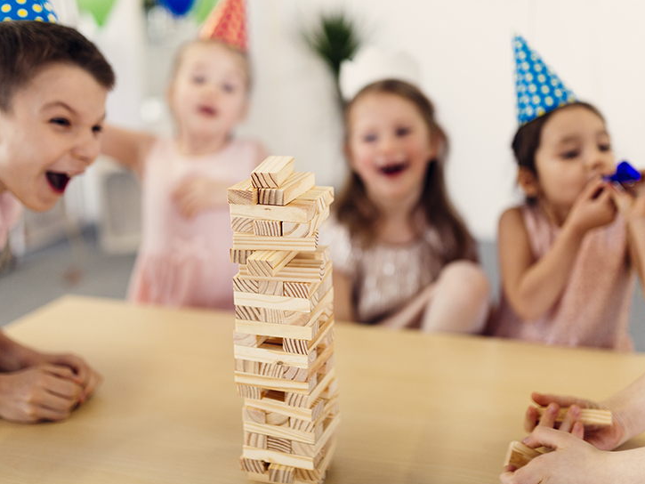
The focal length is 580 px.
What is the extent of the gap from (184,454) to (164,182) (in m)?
1.01

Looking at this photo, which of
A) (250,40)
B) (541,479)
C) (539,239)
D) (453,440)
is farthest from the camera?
(250,40)

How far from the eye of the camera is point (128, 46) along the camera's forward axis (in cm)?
277

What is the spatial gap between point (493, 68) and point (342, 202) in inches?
18.2

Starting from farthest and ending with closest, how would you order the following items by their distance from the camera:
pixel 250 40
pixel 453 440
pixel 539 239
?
1. pixel 250 40
2. pixel 539 239
3. pixel 453 440

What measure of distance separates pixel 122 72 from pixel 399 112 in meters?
1.94

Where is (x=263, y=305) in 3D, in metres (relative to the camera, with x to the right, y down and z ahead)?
(-0.07, 0.07, 0.65)

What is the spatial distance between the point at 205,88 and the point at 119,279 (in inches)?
56.2

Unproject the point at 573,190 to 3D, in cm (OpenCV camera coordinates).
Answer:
(49, -10, 113)

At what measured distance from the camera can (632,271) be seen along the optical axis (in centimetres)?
113

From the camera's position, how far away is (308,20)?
180 centimetres

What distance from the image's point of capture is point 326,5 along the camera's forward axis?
1.65 meters

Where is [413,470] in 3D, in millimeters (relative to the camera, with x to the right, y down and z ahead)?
(117, 294, 741)

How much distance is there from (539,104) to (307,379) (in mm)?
758

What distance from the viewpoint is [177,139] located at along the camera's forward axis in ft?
5.45

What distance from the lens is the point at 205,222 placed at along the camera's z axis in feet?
5.35

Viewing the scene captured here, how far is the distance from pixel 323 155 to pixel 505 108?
2.44 feet

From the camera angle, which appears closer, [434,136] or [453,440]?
[453,440]

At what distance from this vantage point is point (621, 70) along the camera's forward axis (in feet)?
3.84

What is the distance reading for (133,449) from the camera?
0.78 m

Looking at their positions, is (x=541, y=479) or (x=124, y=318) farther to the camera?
(x=124, y=318)

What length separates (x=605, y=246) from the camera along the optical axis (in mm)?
1147

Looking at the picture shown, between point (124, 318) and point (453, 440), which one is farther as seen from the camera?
point (124, 318)
